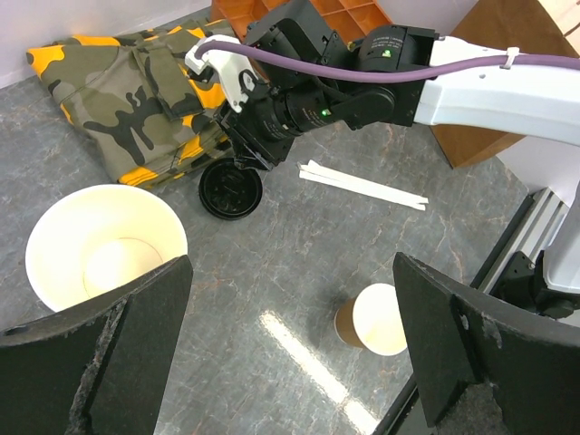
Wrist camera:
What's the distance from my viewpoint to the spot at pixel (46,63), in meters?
0.482 meters.
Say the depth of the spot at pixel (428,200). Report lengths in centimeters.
Maybe 66.2 centimeters.
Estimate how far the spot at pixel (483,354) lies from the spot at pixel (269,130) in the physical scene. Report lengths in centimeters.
It comes to 35.4 centimeters.
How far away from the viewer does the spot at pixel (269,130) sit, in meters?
Somewhere near 0.400 meters.
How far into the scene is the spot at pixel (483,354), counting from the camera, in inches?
Roughly 3.1 inches from the viewpoint.
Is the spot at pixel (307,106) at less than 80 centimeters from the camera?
yes
